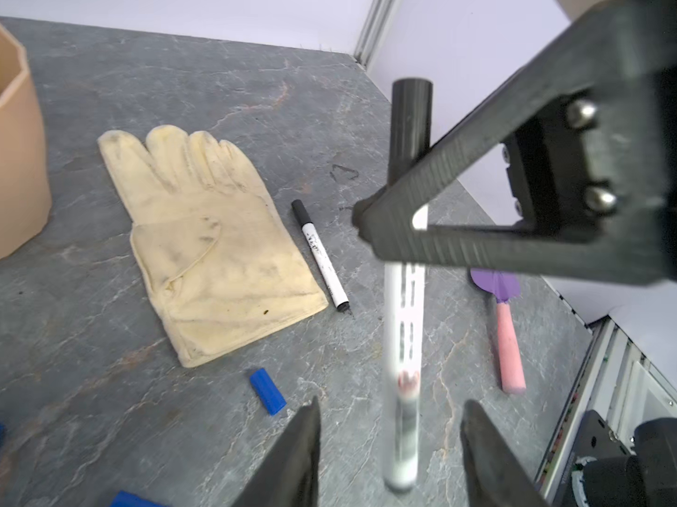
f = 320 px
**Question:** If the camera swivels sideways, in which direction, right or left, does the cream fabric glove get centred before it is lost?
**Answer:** left

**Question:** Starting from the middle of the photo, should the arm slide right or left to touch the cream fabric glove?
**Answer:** left

